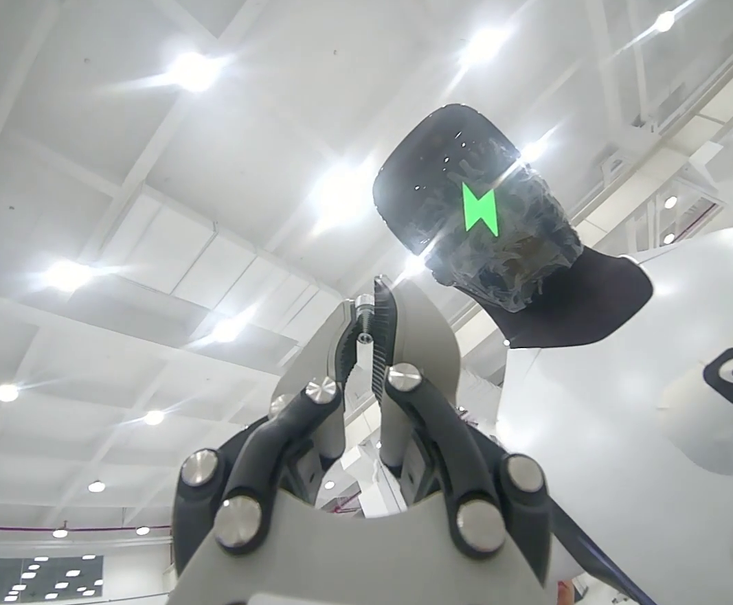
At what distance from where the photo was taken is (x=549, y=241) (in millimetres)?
307

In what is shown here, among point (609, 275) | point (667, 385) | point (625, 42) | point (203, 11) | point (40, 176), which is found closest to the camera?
point (667, 385)

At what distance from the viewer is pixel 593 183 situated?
4279 mm

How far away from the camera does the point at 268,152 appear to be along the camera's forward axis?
3011mm

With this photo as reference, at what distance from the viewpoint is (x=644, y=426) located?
203mm

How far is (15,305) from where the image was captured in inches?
109.74

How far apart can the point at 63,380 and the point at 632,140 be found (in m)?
7.208

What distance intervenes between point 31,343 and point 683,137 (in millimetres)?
7324

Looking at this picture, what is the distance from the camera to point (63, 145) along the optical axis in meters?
2.529

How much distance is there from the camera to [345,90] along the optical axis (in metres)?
2.866

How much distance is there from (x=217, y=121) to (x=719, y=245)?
3.290m

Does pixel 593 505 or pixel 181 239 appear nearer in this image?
pixel 593 505

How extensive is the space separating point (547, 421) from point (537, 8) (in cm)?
397.8

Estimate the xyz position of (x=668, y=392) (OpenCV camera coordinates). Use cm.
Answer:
(18.9, 5.6, 19.9)

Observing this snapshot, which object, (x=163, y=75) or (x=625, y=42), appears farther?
(x=625, y=42)

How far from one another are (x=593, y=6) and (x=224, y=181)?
375.8 centimetres

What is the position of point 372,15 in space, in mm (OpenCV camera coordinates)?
(77, -2320, 2537)

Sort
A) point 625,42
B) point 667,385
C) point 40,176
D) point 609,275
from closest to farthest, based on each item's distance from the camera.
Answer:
point 667,385 < point 609,275 < point 40,176 < point 625,42

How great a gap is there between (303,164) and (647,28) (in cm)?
360.9

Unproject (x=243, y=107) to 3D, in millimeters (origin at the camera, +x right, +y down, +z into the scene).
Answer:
(-1016, -1678, 2719)

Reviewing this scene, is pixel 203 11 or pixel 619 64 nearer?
pixel 203 11

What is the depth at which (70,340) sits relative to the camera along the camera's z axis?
3214mm

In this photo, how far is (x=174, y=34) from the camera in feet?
7.557
